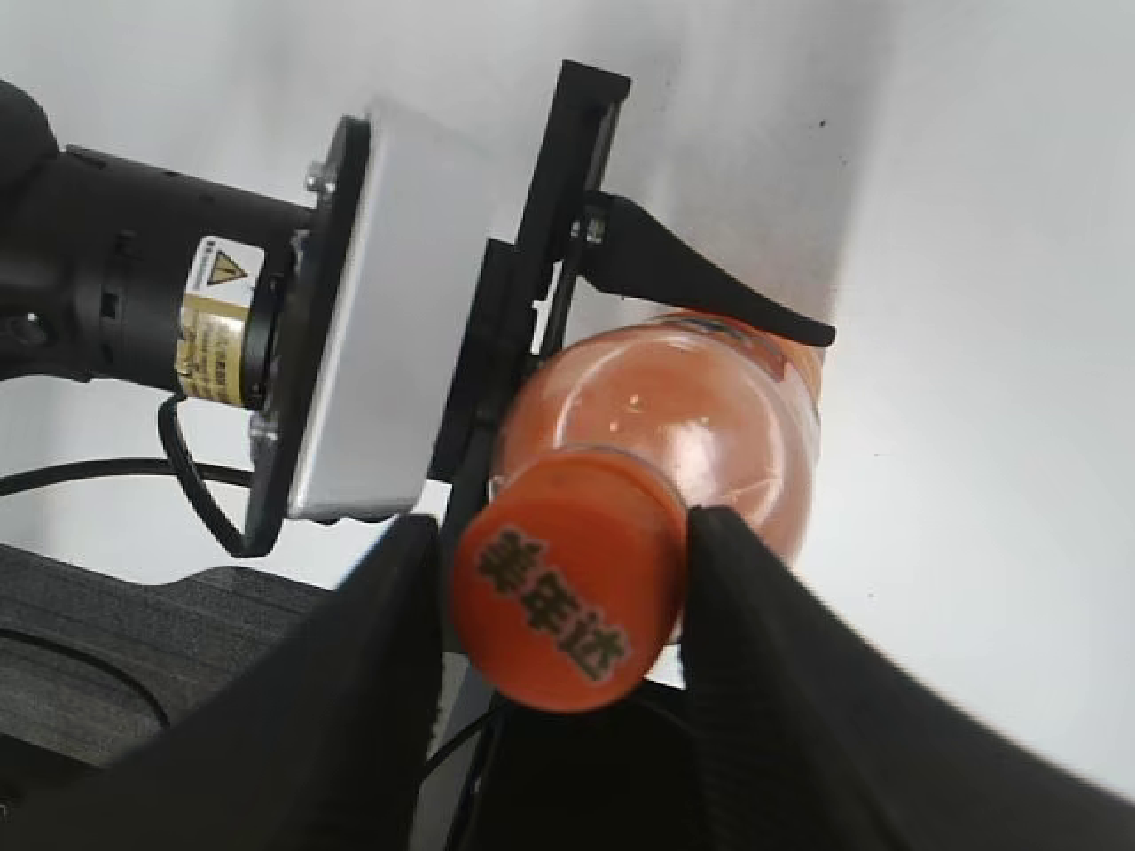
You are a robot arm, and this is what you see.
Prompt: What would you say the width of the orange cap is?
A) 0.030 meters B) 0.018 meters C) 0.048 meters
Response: A

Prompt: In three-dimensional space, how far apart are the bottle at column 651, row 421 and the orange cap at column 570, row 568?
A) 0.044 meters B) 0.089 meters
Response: A

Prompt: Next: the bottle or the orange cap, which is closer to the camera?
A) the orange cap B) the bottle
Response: A

